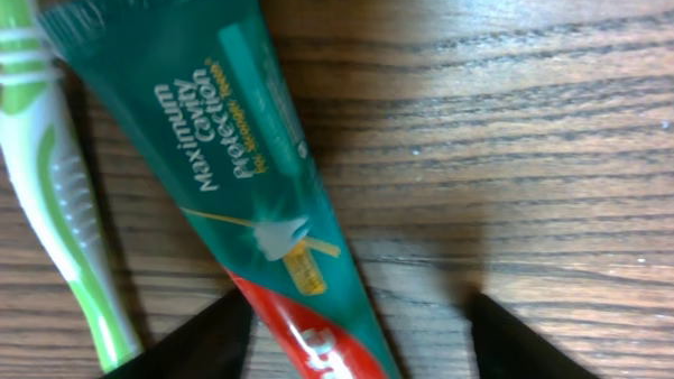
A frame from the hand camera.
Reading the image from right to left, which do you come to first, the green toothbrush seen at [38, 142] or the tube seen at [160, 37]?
The tube.
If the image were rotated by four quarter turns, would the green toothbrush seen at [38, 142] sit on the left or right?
Left.
